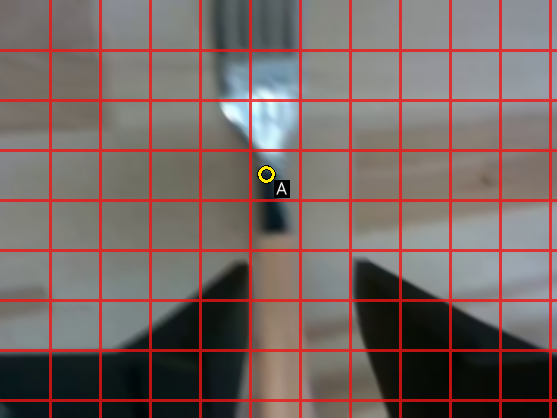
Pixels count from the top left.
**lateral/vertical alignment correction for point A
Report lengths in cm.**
Left by 1.0 cm and up by 2.9 cm.

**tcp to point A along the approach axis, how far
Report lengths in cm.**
About 0.8 cm.

